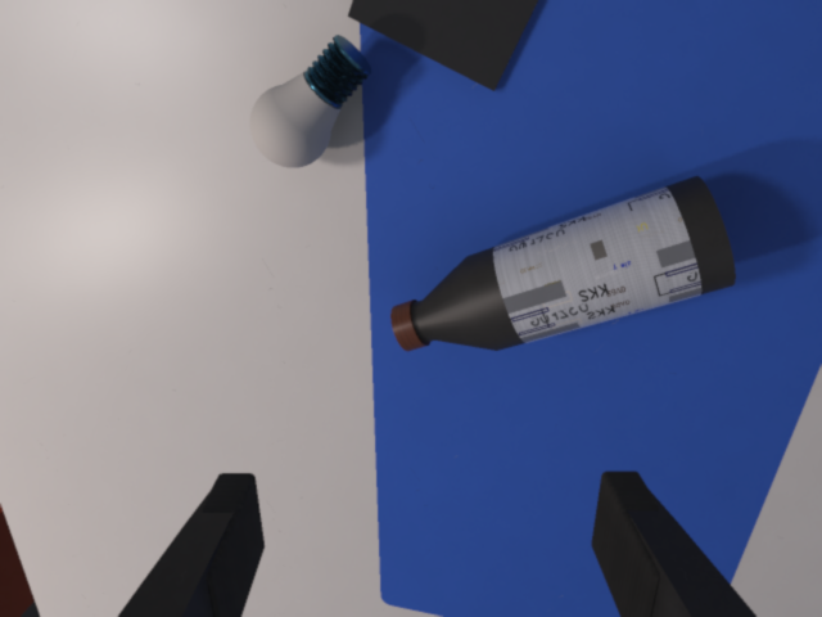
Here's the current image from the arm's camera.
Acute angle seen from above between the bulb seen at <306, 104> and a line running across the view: 44°
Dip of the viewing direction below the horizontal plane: 61°
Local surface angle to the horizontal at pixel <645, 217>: 56°
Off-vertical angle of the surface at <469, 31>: 90°
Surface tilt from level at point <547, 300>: 5°
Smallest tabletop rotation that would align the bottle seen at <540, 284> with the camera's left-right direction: 25°
